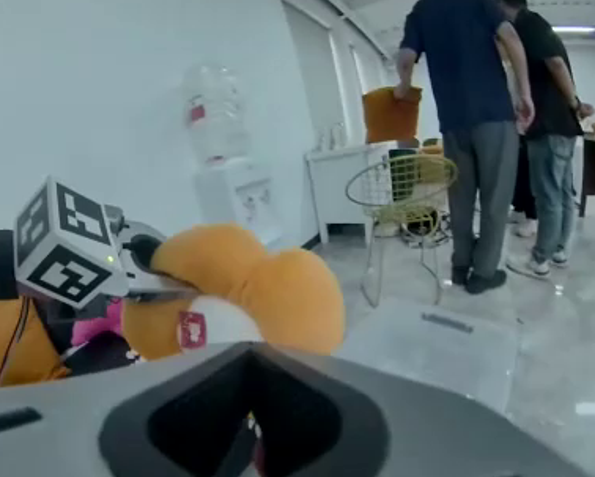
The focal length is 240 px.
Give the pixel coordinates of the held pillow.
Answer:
(260, 284)

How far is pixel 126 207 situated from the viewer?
800 millimetres

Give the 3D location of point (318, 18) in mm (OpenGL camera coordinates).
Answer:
(359, 2673, -2291)

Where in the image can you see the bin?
[446, 347]

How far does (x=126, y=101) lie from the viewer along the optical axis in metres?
0.749

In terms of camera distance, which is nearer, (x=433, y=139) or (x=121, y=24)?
(x=121, y=24)

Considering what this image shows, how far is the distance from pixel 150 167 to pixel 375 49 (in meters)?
5.341

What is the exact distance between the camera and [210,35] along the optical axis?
1.040m

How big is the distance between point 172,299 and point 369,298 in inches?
45.83

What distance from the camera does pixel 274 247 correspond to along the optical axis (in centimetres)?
113.4

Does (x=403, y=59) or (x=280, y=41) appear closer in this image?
(x=403, y=59)

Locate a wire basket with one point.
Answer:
[402, 197]

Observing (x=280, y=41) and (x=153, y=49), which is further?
(x=280, y=41)

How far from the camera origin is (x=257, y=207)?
1046 mm

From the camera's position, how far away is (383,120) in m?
1.361

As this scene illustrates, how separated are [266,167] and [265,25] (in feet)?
4.292

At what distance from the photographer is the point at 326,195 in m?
1.913

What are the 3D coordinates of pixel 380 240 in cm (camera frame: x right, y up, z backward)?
(66.5, -1.4, -190.1)

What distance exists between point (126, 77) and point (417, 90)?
4.949 ft

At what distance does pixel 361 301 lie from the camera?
1.238 metres
